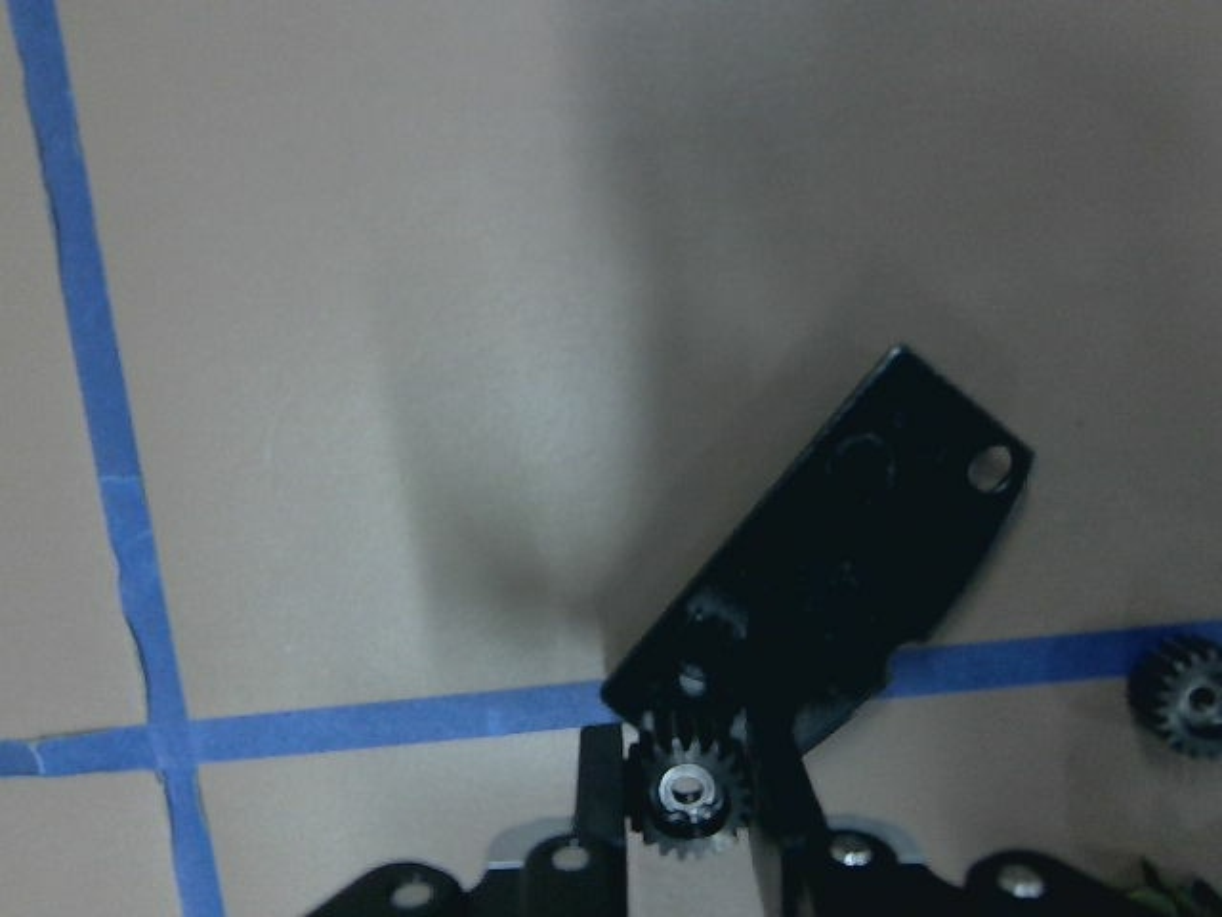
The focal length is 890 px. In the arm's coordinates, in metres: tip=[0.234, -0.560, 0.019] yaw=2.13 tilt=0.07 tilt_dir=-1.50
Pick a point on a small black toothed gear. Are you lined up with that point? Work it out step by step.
Small black toothed gear: at (1177, 677)
Where the gripper would land: (684, 779)
Gap right in the image ~ 0.095 m
Gap up in the image ~ 0.012 m
Image right, in the arm's axes = (cos(yaw), sin(yaw)) = (cos(2.13), sin(2.13)) = (-0.531, 0.848)
Image up, in the arm's axes = (-sin(yaw), cos(yaw)) = (-0.848, -0.531)
Move = gap right * image right + gap up * image up = 0.095 * (-0.531, 0.848) + 0.012 * (-0.848, -0.531) = (-0.061, 0.074) m
New position = tip + move = (0.234, -0.560) + (-0.061, 0.074) = (0.173, -0.486) m
Length of the move = sqrt((-0.061)**2 + 0.074**2) = 0.096 m
Lined up (within 0.02 m)? 0.096 >= 0.02, so no
